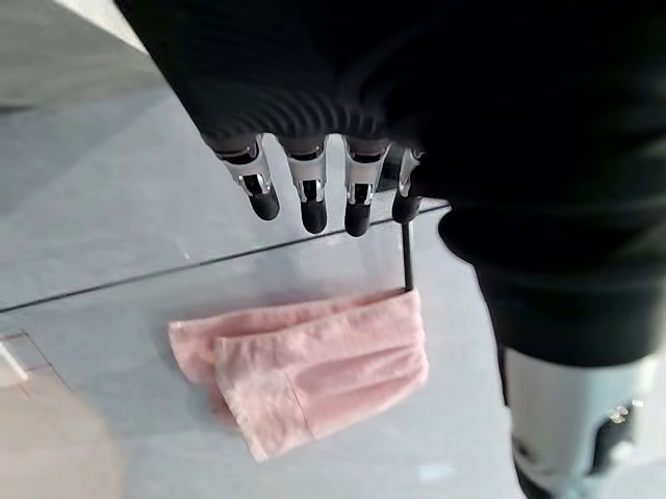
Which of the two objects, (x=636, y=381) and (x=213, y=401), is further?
(x=213, y=401)

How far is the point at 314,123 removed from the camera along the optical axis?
0.079 meters

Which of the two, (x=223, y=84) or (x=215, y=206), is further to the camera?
(x=215, y=206)

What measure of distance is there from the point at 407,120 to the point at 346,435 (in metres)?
0.687

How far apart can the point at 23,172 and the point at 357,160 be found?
1.425 ft

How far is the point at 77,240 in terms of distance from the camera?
15.77 inches

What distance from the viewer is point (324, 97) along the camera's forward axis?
0.223 ft

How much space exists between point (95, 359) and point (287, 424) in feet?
0.968

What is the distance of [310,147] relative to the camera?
0.341 ft

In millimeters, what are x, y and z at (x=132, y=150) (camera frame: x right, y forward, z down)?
(-234, 370, -133)

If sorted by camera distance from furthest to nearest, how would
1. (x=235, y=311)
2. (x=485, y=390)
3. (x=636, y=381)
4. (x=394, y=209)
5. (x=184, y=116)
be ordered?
(x=485, y=390) > (x=235, y=311) > (x=184, y=116) > (x=394, y=209) > (x=636, y=381)

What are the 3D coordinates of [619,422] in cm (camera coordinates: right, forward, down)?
(5.8, 6.8, 3.2)

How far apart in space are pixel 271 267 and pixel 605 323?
1.428 feet

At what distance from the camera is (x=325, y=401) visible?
0.508 metres

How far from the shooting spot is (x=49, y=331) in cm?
44.4

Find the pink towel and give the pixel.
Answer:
[311, 363]

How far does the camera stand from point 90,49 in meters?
0.195

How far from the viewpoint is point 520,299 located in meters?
0.063
